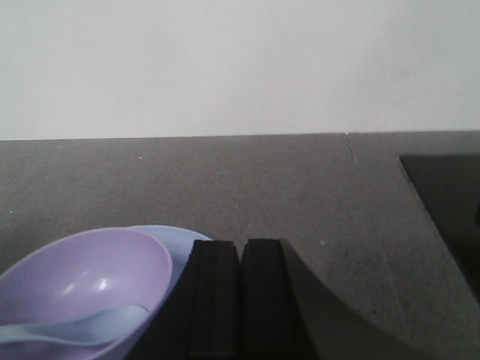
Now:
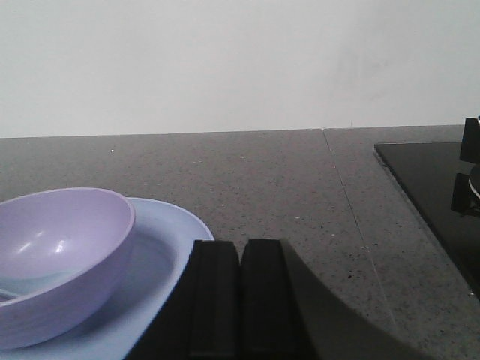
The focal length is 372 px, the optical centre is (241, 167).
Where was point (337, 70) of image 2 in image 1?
[364, 75]
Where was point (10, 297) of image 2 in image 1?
[67, 345]
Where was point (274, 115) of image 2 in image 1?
[297, 118]
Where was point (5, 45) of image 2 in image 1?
[32, 50]
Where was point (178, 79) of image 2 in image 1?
[202, 84]
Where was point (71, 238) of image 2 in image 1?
[115, 275]
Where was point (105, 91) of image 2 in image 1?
[131, 95]
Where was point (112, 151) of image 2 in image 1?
[141, 158]
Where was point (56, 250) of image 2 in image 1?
[101, 289]
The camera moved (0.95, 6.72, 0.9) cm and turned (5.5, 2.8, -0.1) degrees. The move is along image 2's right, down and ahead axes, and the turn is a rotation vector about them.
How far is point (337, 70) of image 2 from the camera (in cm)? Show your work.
In image 1: (364, 75)
Lens distortion: small
With the camera's turn undone = (364, 75) rotated by (-5.5, -2.8, 0.1) degrees = (342, 113)
Disparity in y = 113 - 70 = 43 px
Pixels from centre = 113 - 167 = -54 px
Depth = (focal length * move down - pixels from centre * move ahead) / disparity = (372 * 6.72 - (-54) * 0.9) / 43 = (2499.84 - (-48.6)) / 43 = 2548.44 / 43 = 59.3 cm
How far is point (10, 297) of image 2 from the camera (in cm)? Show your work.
In image 1: (67, 345)
Lens distortion: small
With the camera's turn undone = (67, 345) rotated by (-5.5, -2.8, 0.1) degrees = (34, 396)
Disparity in y = 396 - 297 = 99 px
Pixels from centre = 396 - 167 = 229 px
Depth = (focal length * move down - pixels from centre * move ahead) / disparity = (372 * 6.72 - 229 * 0.9) / 99 = (2499.84 - 206.1) / 99 = 2293.74 / 99 = 23.2 cm
